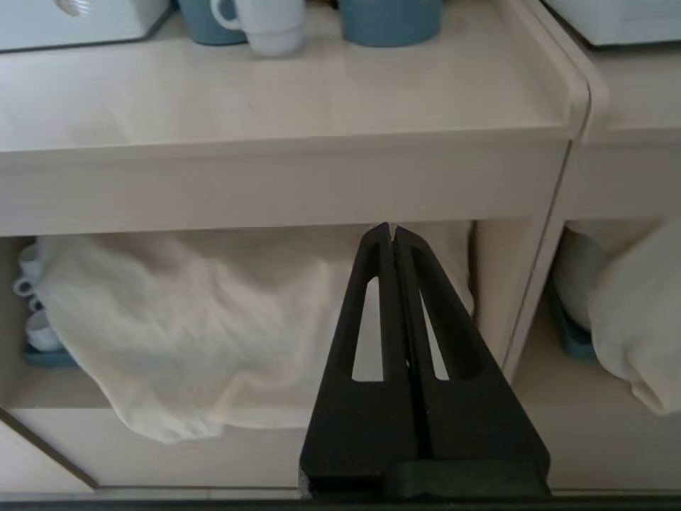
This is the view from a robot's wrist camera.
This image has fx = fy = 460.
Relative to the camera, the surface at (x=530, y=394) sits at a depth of 28in.
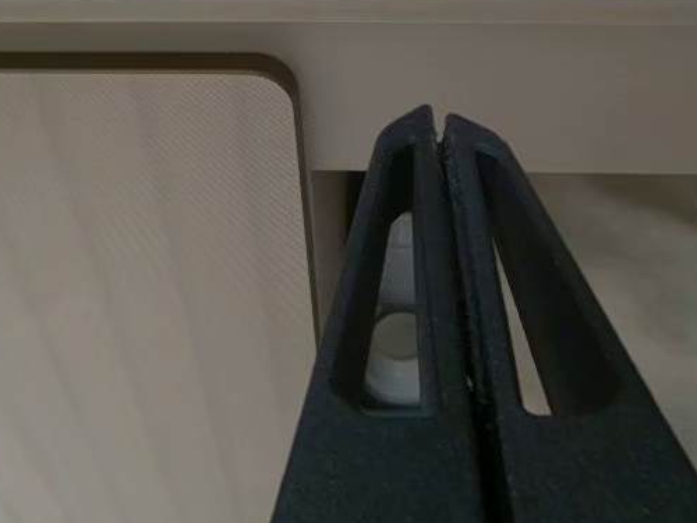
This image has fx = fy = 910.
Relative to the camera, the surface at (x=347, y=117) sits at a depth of 16in.
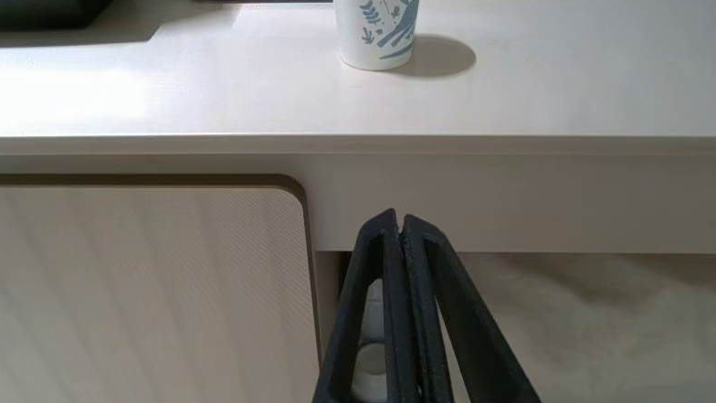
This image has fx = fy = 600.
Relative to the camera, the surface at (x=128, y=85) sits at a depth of 17in.
